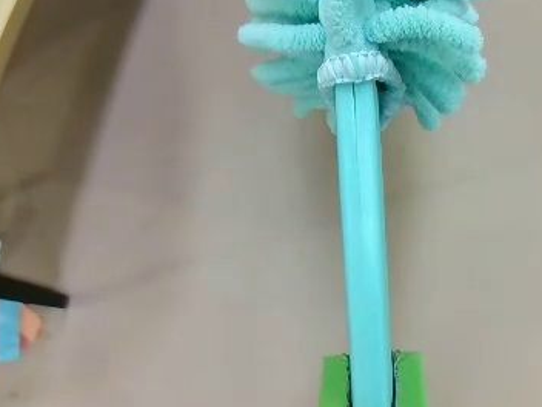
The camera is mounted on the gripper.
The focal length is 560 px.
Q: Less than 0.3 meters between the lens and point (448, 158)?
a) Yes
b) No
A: b
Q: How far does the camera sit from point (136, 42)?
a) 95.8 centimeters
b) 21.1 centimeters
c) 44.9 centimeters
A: c
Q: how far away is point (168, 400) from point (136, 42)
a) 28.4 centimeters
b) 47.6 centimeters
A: a
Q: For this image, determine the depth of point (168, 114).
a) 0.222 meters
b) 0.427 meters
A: b
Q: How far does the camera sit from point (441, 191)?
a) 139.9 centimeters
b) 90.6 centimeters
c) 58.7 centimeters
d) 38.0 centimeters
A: d
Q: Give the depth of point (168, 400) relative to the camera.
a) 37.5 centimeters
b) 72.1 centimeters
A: a
